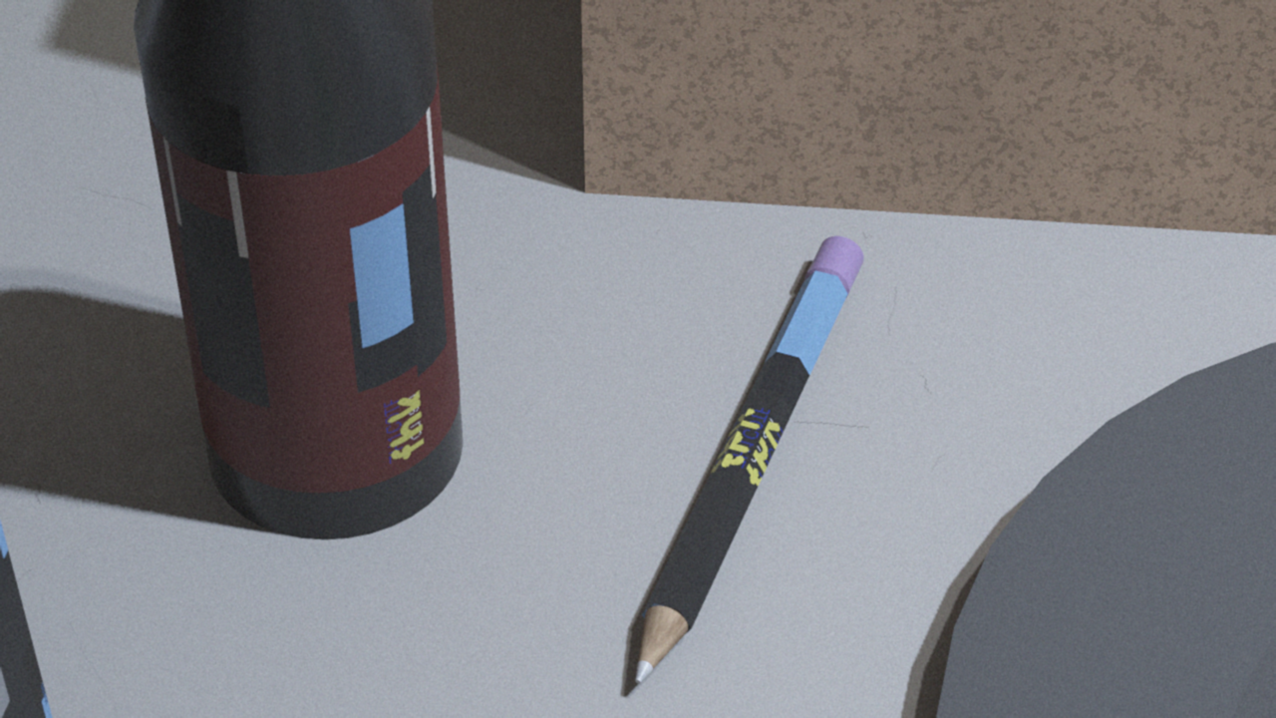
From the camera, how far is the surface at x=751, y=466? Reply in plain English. Depth: 21.5 inches.
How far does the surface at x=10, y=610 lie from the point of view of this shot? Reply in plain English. Around 17.5 inches.
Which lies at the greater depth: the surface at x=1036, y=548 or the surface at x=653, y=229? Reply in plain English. Probably the surface at x=653, y=229.
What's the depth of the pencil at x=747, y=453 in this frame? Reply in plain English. The camera is 21.6 inches from the pencil at x=747, y=453.
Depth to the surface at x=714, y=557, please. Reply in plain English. The surface at x=714, y=557 sits about 20.8 inches away.
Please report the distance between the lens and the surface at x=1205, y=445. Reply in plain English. Close to 21.5 inches.
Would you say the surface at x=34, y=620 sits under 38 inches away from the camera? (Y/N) Y
